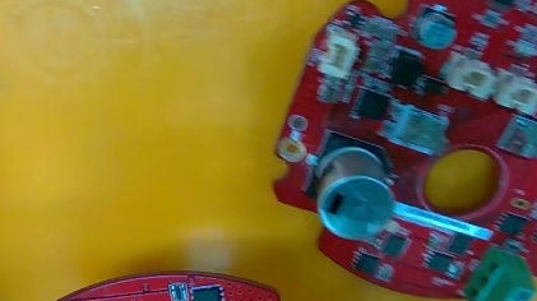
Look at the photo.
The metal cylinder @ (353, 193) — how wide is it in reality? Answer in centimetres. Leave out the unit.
1.6

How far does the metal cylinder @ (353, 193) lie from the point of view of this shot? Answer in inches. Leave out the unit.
4.1

